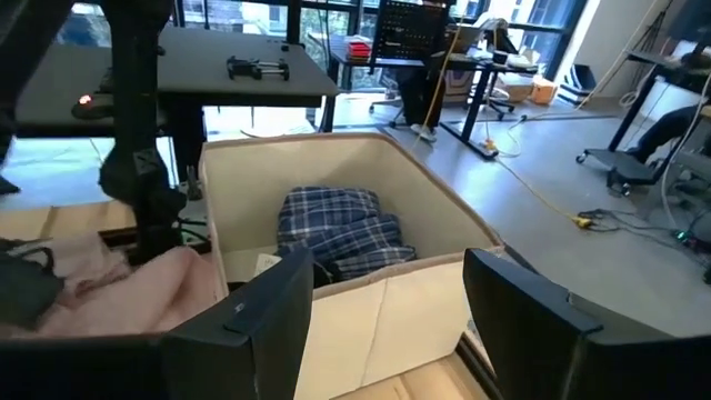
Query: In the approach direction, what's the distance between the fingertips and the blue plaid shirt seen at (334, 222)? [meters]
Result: 0.374
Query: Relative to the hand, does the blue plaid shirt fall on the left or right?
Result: left
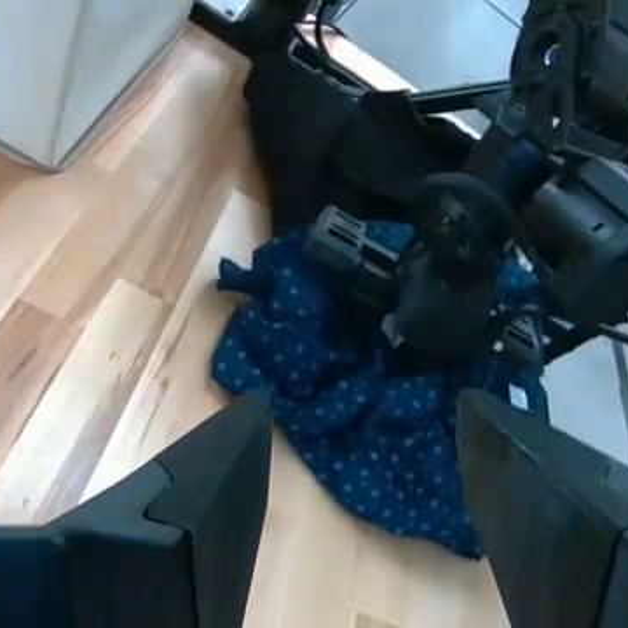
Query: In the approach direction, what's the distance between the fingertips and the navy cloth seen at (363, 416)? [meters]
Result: 0.245
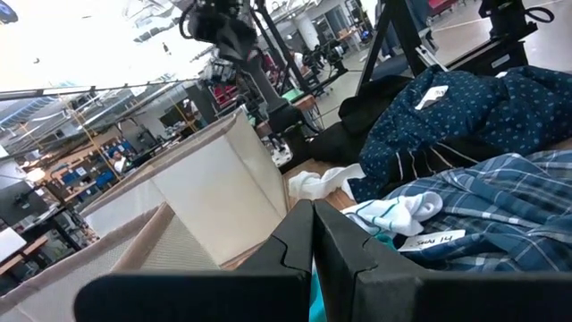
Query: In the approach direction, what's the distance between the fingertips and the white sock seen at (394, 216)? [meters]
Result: 0.135
